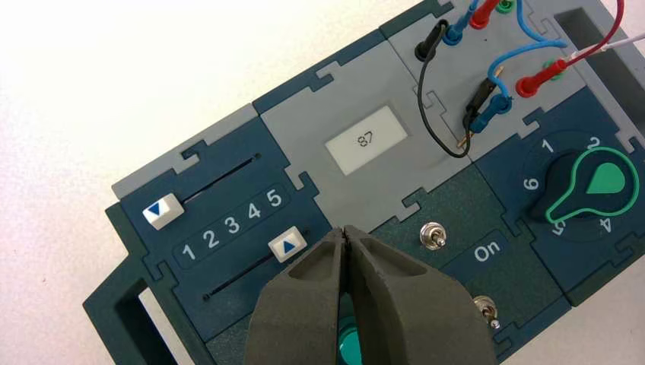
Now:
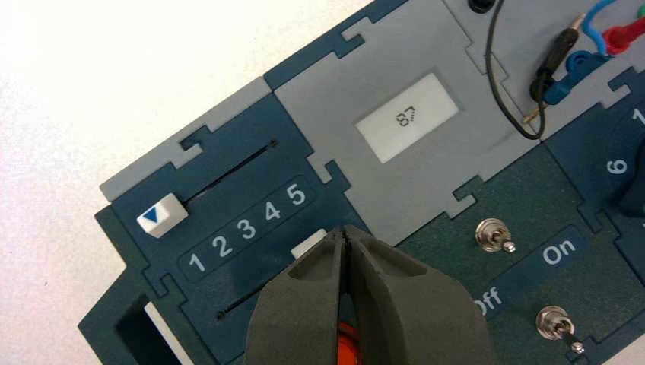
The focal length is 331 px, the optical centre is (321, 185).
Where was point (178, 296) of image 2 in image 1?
[171, 280]
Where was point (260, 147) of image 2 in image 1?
[247, 159]
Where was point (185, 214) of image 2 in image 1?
[182, 211]
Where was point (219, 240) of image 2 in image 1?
[208, 234]
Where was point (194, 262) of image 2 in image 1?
[186, 252]
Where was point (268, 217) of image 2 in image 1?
[251, 215]
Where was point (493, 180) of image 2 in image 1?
[434, 191]
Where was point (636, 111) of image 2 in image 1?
[544, 141]
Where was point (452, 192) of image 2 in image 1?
[401, 200]
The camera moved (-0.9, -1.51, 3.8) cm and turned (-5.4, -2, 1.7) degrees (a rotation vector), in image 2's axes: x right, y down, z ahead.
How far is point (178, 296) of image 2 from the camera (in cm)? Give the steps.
In image 1: (171, 280)
Lens distortion: small
Corrected for the turn = (171, 280) rotated by (5.4, 2, -1.7) degrees = (190, 250)
Parallax in y = 250 − 296 = -46 px
Pixels from centre = 250 − 185 = 65 px
Depth = (focal length × move down − pixels from centre × move ahead) / parallax = (331 × (-1.51) − 65 × 3.8) / (-46) = (-499.81 − 247) / (-46) = -746.81 / (-46) = 16.2 cm
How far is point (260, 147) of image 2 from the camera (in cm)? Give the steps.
In image 1: (247, 159)
Lens distortion: small
Corrected for the turn = (247, 159) rotated by (5.4, 2, -1.7) degrees = (257, 130)
Parallax in y = 130 − 147 = -17 px
Pixels from centre = 130 − 185 = -55 px
Depth = (focal length × move down − pixels from centre × move ahead) / parallax = (331 × (-1.51) − (-55) × 3.8) / (-17) = (-499.81 − (-209)) / (-17) = -290.81 / (-17) = 17.1 cm
